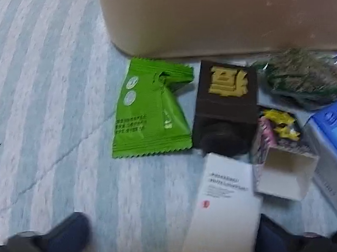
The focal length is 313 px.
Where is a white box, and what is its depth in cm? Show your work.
Position in the image: (222, 222)
Endpoints: (192, 212), (258, 228)
Size in the image = √((258 - 192)² + (228 - 212)²) = 68 px
Real size ≈ 3.0 cm
Distance from the camera = focal length · real size / size in the image = 313 · 3.0 / 68 = 13.8 cm
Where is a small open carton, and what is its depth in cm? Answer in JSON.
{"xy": [285, 172], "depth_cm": 12.6}
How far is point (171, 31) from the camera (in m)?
0.178
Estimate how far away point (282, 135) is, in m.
0.133
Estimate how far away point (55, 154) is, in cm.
16.7
